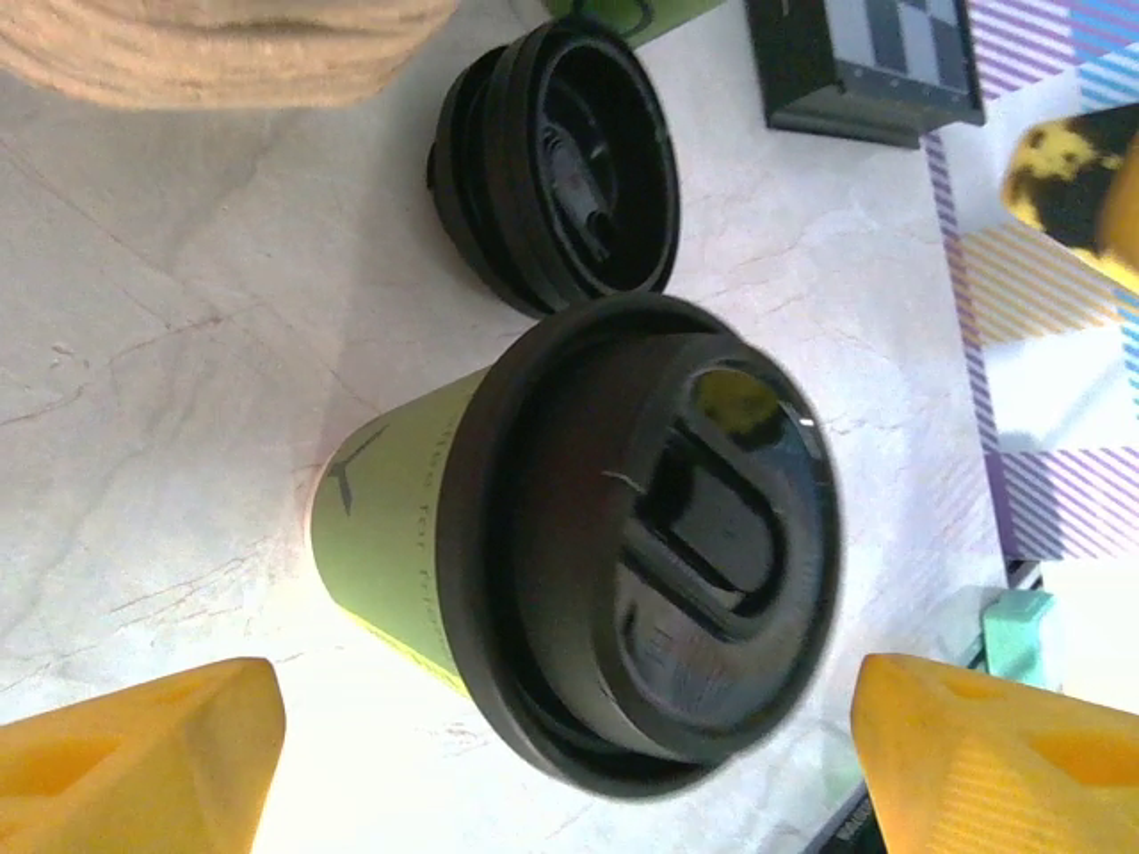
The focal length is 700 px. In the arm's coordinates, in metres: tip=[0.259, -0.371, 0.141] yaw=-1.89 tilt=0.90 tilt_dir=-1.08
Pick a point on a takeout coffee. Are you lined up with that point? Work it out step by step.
Takeout coffee: at (641, 554)
Going straight down, the gripper lands at: (511, 680)
Error right in the picture ≈ 0.013 m
Error up in the picture ≈ 0.018 m
Picture right, in the arm's axes = (cos(yaw), sin(yaw)) = (cos(-1.89), sin(-1.89)) = (-0.314, -0.949)
Picture up, in the arm's axes = (-sin(yaw), cos(yaw)) = (0.949, -0.314)
Move = error right × picture right + error up × picture up = 0.013 × (-0.314, -0.949) + 0.018 × (0.949, -0.314) = (0.013, -0.018) m
New position = tip + move = (0.259, -0.371) + (0.013, -0.018) = (0.272, -0.389) m
Length of the move = √(0.013² + (-0.018)²) = 0.022 m
Lined up (within 0.02 m)? 0.022 ≥ 0.02, so no
